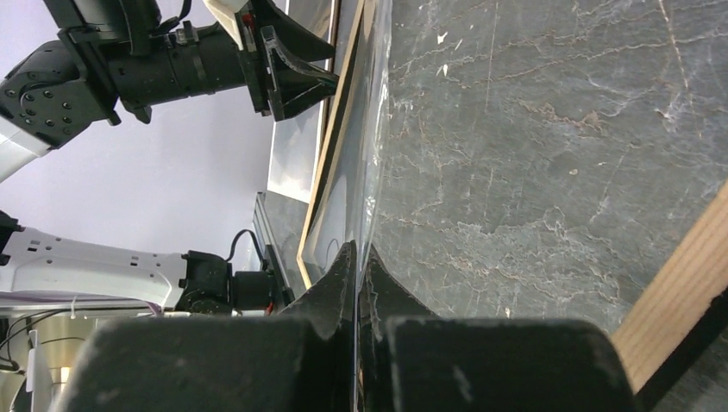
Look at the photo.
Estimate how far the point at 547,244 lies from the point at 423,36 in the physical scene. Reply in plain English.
Straight-line distance, the point at 423,36 to the point at 547,244: 7.2 in.
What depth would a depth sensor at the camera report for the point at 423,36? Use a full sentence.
In camera coordinates, the point at 423,36 has a depth of 10.8 in.
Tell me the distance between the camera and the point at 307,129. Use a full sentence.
In this image, the depth of the point at 307,129 is roughly 20.5 in.
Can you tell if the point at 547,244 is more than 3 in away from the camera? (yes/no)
yes
